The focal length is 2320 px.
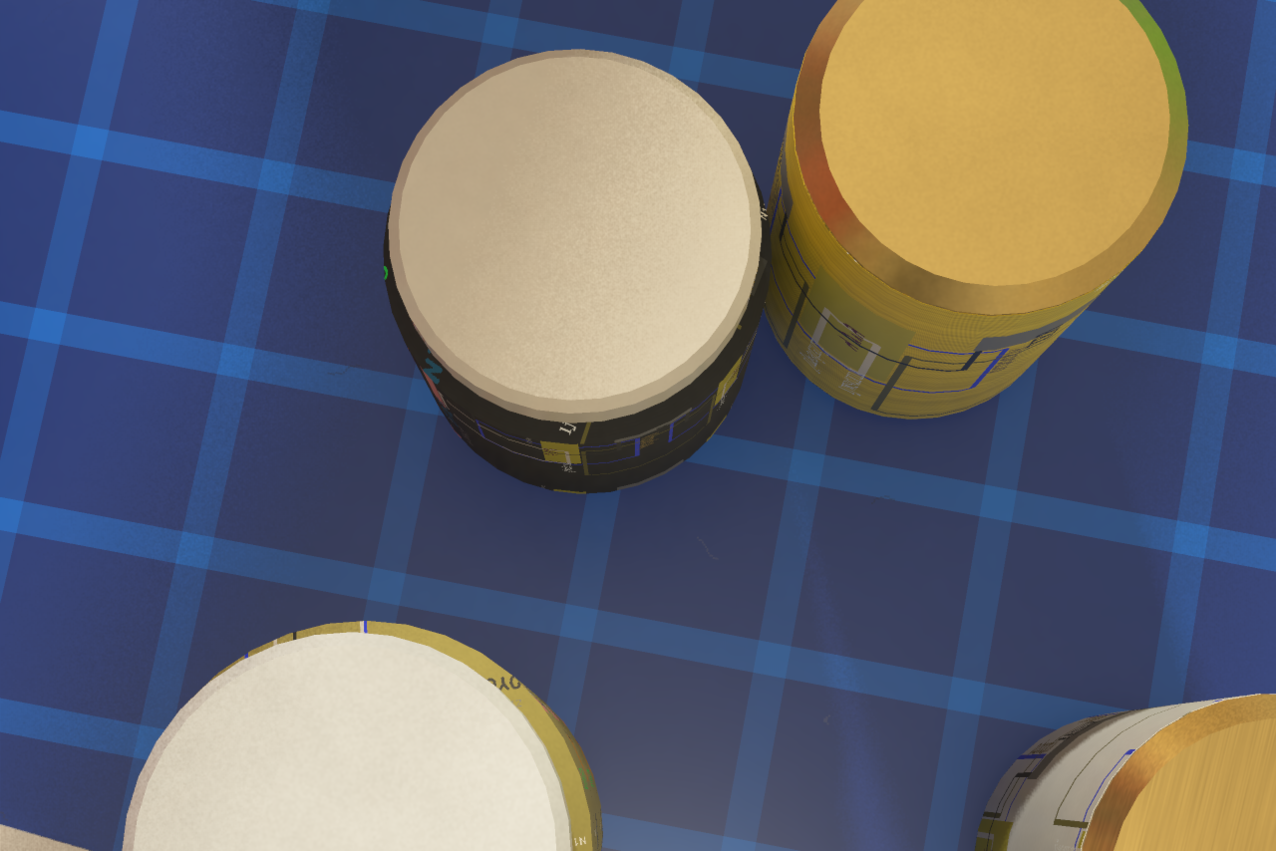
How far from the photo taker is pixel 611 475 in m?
0.465

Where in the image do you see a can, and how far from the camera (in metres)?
(964, 189), 0.382 metres

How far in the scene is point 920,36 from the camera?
0.386 meters

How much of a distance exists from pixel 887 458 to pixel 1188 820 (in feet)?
0.481

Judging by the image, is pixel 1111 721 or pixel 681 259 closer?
pixel 681 259

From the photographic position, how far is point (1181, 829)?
366mm

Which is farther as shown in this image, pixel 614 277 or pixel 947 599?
pixel 947 599

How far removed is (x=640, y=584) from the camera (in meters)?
0.494

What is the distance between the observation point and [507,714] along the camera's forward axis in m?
0.340

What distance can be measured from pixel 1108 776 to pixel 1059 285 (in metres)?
0.080

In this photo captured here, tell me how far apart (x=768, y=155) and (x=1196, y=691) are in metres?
0.147

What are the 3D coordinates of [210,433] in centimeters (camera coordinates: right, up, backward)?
(-9.2, -0.2, -49.9)

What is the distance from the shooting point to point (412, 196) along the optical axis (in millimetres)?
404

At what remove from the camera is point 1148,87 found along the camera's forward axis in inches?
15.13

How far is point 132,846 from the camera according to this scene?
13.28 inches

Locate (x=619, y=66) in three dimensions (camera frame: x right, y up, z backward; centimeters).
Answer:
(-0.3, 6.3, -40.7)

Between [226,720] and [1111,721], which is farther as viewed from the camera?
[1111,721]
